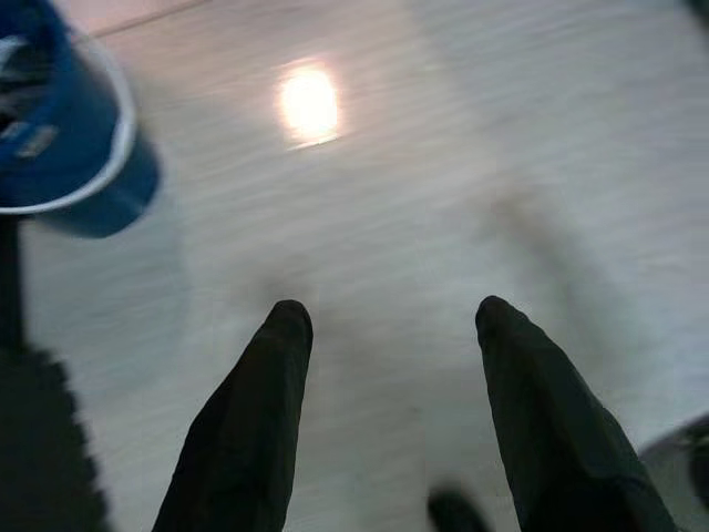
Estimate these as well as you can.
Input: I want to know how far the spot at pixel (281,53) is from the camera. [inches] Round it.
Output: 35 inches
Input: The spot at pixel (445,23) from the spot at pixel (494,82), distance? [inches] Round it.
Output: 6 inches
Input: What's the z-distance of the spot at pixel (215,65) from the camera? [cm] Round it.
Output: 89 centimeters
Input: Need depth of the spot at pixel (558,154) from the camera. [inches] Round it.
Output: 33 inches
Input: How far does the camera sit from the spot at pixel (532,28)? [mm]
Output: 889 millimeters
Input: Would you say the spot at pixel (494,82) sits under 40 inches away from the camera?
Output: yes
